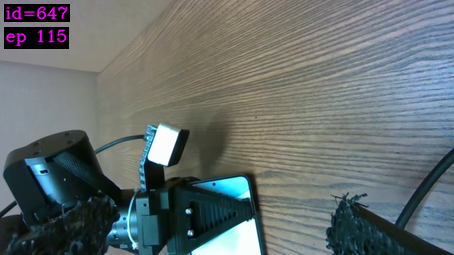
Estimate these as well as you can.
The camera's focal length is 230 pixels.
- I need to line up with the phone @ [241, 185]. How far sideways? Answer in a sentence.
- It's 1.7 cm right.
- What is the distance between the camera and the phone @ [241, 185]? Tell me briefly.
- Roughly 25.2 cm.
